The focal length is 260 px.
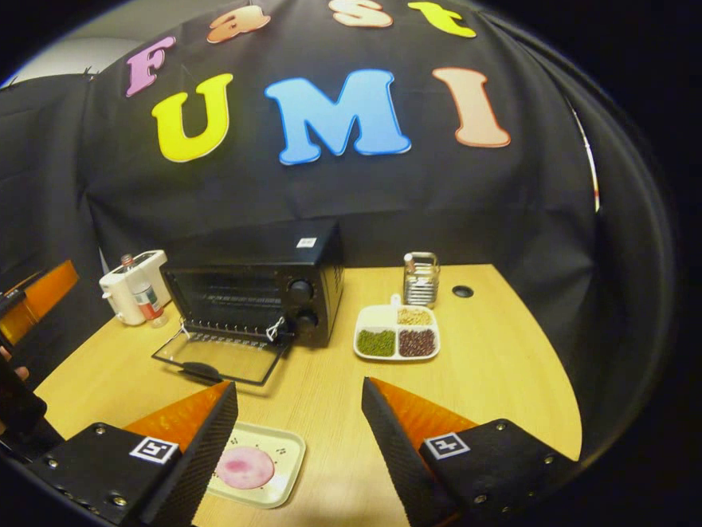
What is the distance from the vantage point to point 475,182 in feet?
1.808

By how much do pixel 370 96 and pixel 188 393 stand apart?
79.3 cm

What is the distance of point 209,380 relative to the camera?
0.340 metres

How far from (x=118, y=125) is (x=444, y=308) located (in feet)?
4.097

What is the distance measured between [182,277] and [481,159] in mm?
757

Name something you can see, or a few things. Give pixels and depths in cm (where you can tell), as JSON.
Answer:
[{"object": "small cream tray", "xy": [280, 486]}, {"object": "white toaster", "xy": [131, 281], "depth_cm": 47.1}, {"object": "pink round slice", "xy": [245, 467], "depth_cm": 19.8}, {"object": "metal holder", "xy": [421, 277], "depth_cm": 51.0}, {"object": "black electric oven", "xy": [254, 292], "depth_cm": 53.7}]

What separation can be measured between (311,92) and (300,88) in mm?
32

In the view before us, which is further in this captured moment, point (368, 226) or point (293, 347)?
point (368, 226)

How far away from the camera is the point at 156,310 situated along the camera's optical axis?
515 millimetres

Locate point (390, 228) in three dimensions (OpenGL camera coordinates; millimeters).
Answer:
(101, 100, -638)

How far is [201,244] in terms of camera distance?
0.533 meters

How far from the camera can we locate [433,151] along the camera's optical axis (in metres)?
0.530

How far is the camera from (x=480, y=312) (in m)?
0.498

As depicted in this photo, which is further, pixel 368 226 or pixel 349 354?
pixel 368 226

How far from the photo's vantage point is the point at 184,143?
0.544 meters

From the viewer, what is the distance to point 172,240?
71.7 centimetres

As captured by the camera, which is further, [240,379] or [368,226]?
[368,226]

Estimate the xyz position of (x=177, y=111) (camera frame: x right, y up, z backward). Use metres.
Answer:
(-0.468, 0.533, -0.489)
